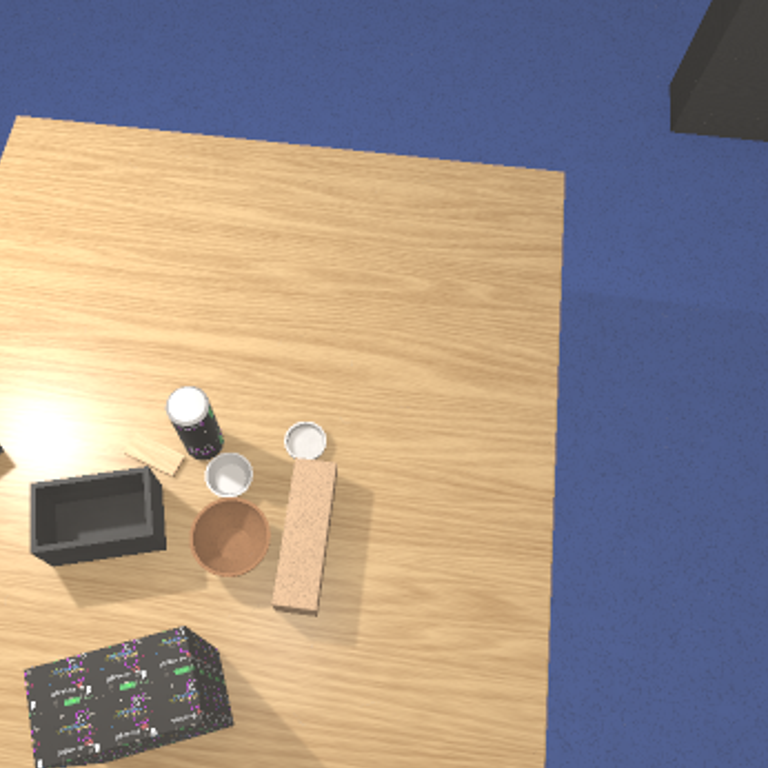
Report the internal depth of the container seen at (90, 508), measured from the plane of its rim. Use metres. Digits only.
0.07
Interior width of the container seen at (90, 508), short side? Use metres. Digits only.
0.07
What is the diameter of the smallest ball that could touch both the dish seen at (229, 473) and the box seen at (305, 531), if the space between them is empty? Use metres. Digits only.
0.05
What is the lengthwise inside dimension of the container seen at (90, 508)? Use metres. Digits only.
0.13
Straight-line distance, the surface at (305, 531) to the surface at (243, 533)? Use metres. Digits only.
0.10
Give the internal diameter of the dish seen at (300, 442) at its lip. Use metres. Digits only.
0.05
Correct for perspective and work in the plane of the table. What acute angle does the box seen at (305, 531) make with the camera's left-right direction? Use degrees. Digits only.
84
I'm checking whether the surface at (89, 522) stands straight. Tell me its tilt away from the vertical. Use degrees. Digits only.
90
